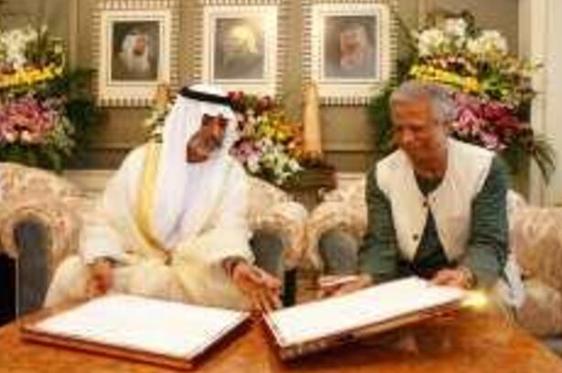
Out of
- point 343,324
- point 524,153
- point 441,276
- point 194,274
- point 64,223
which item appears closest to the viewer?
point 343,324

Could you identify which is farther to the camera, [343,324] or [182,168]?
[182,168]

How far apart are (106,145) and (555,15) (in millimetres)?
3463

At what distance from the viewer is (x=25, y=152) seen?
18.1 ft

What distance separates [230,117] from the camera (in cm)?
318

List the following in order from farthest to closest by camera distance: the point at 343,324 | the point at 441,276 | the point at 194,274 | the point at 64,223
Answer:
the point at 64,223
the point at 194,274
the point at 441,276
the point at 343,324

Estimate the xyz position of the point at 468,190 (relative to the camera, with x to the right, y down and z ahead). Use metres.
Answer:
(0.63, 0.01, 2.65)

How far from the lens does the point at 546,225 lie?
12.1 ft

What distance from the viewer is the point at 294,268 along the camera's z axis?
11.9 feet

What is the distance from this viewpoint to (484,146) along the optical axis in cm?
491

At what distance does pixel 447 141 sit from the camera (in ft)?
8.76

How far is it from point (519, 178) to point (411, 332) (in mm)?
4078

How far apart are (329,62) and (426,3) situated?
0.84m

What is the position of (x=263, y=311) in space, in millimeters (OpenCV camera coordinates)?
(-47, 328, 2077)

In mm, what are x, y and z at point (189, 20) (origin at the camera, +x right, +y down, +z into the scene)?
(-714, -1295, 6184)

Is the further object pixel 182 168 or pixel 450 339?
pixel 182 168

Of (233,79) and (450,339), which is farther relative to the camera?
(233,79)

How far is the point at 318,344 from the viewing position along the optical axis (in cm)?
147

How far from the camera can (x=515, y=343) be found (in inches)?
69.2

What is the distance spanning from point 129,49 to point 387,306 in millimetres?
4981

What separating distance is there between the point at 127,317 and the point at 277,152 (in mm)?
3393

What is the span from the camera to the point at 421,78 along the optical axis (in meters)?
5.12

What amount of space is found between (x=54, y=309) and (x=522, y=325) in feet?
6.78
